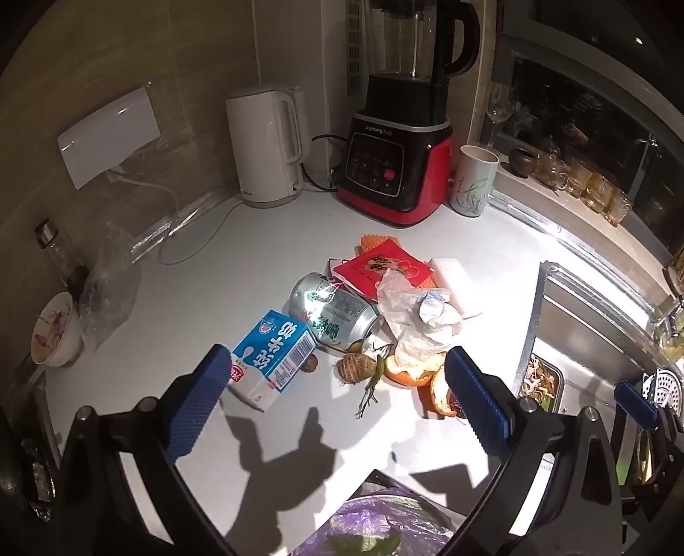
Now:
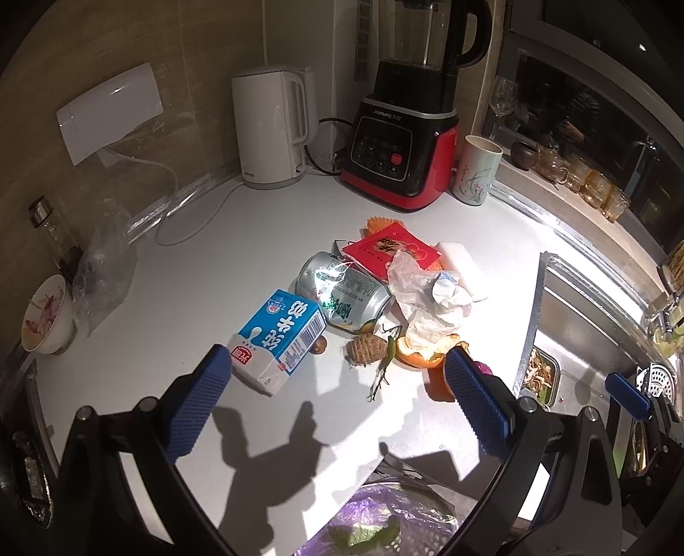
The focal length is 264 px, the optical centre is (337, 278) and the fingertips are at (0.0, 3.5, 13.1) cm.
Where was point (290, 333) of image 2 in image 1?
[279, 353]
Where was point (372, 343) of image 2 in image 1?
[359, 362]
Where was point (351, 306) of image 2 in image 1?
[339, 326]
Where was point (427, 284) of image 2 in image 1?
[416, 303]
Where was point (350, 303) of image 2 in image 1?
[339, 323]
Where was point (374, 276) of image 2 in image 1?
[363, 295]
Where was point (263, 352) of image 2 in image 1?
[254, 371]
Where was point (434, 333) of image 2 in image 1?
[423, 352]
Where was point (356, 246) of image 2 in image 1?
[347, 265]
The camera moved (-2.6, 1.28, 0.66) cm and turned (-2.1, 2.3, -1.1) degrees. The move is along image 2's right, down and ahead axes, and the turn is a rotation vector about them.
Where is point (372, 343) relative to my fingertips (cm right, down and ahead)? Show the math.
Same point in image 1: (359, 362)
Lens distortion: small
With the camera's turn undone = (359, 362) rotated by (2.1, -2.3, 1.1) degrees = (347, 352)
Shift in x = 347 - 372 = -25 px
Pixels from centre = 347 - 337 = 10 px
Depth = (focal length * move right - pixels from centre * move ahead) / shift = (264 * (-2.6) - 10 * 0.66) / (-25) = (-686.4 - 6.6) / (-25) = -693 / (-25) = 27.7 cm
Right of the camera: about 3.8 cm
Down from the camera: about 7.0 cm
From the fingertips = (right, down, depth) - fingertips = (3.8, 7.0, 27.7) - (0.0, 3.5, 13.1) = (3.8, 3.5, 14.6) cm
Between the fingers? no
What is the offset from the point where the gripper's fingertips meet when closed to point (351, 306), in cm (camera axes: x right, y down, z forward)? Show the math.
Same point in image 1: (339, 326)
Lens distortion: small
With the camera's turn undone = (339, 326) rotated by (2.1, -2.3, 1.1) degrees = (328, 316)
Shift in x = 328 - 351 = -23 px
Pixels from centre = 328 - 337 = -9 px
Depth = (focal length * move right - pixels from centre * move ahead) / shift = (264 * (-2.6) - (-9) * 0.66) / (-23) = (-686.4 - (-5.94)) / (-23) = -680.46 / (-23) = 29.6 cm
Right of the camera = (x - centre x) * depth / focal length = (351 - 337) * 29.6 / 264 = 1.6 cm
Down from the camera = (y - centre y) * depth / focal length = (306 - 278) * 29.6 / 264 = 3.1 cm
From the fingertips = (right, down, depth) - fingertips = (1.6, 3.1, 29.6) - (0.0, 3.5, 13.1) = (1.6, -0.4, 16.5) cm
Between the fingers? no
